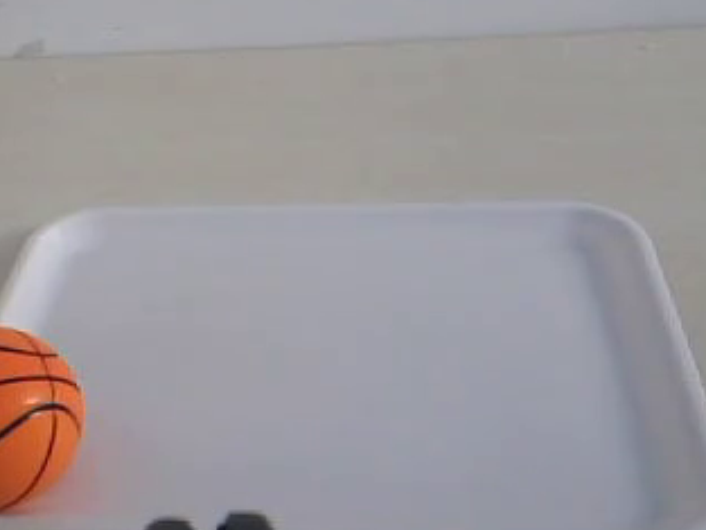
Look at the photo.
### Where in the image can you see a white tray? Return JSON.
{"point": [619, 373]}

